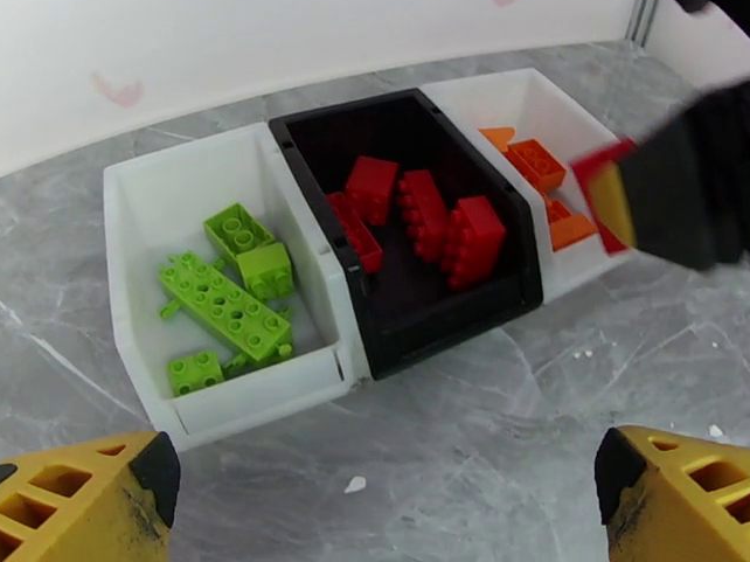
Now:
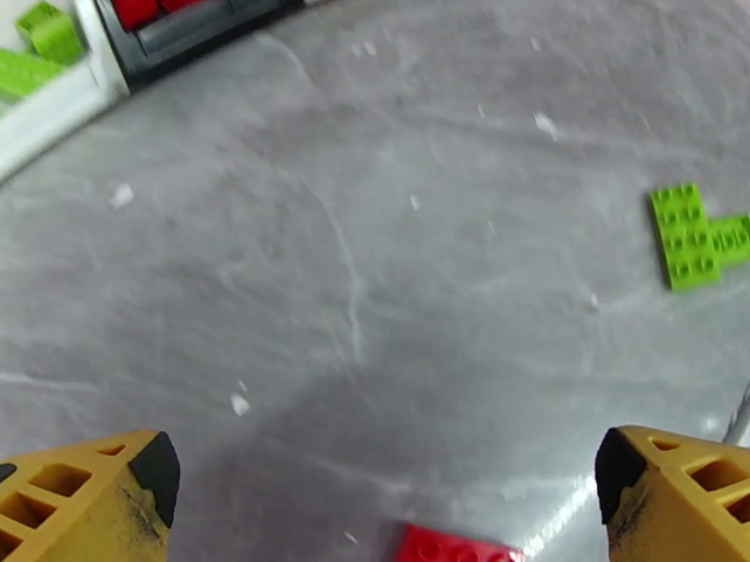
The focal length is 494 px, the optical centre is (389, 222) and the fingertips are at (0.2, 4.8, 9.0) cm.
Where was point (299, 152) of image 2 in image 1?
[528, 463]
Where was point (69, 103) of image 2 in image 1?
[309, 389]
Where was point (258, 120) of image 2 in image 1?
[491, 425]
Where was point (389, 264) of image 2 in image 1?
out of view
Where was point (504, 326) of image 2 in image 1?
out of view
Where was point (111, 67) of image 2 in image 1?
[360, 361]
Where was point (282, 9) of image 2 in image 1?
[521, 310]
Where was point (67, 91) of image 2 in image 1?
[308, 375]
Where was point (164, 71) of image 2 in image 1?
[406, 365]
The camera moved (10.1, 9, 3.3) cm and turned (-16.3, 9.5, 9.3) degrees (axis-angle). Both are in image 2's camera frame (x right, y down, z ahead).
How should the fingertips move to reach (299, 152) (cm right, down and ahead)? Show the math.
In image 1: (528, 463)
Lens distortion: too large to triangulate
Depth by eye ≈ 25.9 cm
Right of the camera = (x - centre x) · depth / focal length = (299 - 389) · 25.9 / 494 = -4.7 cm
Down from the camera = (y - centre y) · depth / focal length = (152 - 222) · 25.9 / 494 = -3.7 cm
From the fingertips = (right, down, depth) - fingertips = (-4.7, -3.7, 25.9) - (0.2, 4.8, 9.0) = (-4.9, -8.5, 16.9) cm
Is that point where the fingertips would close? no
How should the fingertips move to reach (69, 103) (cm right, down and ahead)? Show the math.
In image 1: (309, 389)
Lens distortion: too large to triangulate
Depth by eye ≈ 21.8 cm
Right of the camera ≈ -17.5 cm
Down from the camera ≈ -6.5 cm
From the fingertips = (right, down, depth) - fingertips = (-17.5, -6.5, 21.8) - (0.2, 4.8, 9.0) = (-17.7, -11.3, 12.8) cm
Is that point where the fingertips would close? no
